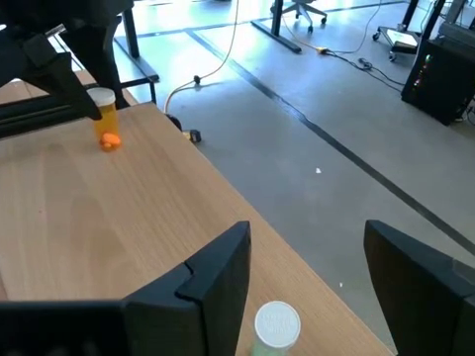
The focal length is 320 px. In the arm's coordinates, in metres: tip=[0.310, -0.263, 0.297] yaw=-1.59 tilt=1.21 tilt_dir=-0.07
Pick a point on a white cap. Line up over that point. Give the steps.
White cap: pixel (277, 320)
Spot straight below the gripper: (276, 344)
Offset right in the image ≈ 0.001 m
Offset up in the image ≈ 0.012 m
Image right, in the arm's axes = (cos(yaw), sin(yaw)) = (cos(-1.59), sin(-1.59)) = (-0.019, -1.000)
Image up, in the arm's axes = (-sin(yaw), cos(yaw)) = (1.000, -0.019)
Move = offset right * image right + offset up * image up = 0.001 * (-0.019, -1.000) + 0.012 * (1.000, -0.019) = (0.012, -0.001) m
New position = tip + move = (0.310, -0.263) + (0.012, -0.001) = (0.322, -0.264) m
Distance to move = sqrt(0.012^2 + (-0.001)^2) = 0.012 m
Lined up before the move (within 0.02 m)? 0.012 < 0.02, so yes
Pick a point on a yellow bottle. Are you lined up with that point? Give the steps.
Yellow bottle: pixel (103, 95)
Spot straight below the gripper: (276, 344)
Offset right in the image ≈ -0.176 m
Offset up in the image ≈ 0.217 m
Image right, in the arm's axes = (cos(yaw), sin(yaw)) = (cos(-1.59), sin(-1.59)) = (-0.019, -1.000)
Image up, in the arm's axes = (-sin(yaw), cos(yaw)) = (1.000, -0.019)
Move = offset right * image right + offset up * image up = -0.176 * (-0.019, -1.000) + 0.217 * (1.000, -0.019) = (0.220, 0.172) m
New position = tip + move = (0.310, -0.263) + (0.220, 0.172) = (0.530, -0.091) m
Distance to move = sqrt(0.220^2 + 0.172^2) = 0.279 m
Lined up (within 0.02 m)? 0.279 >= 0.02, so no
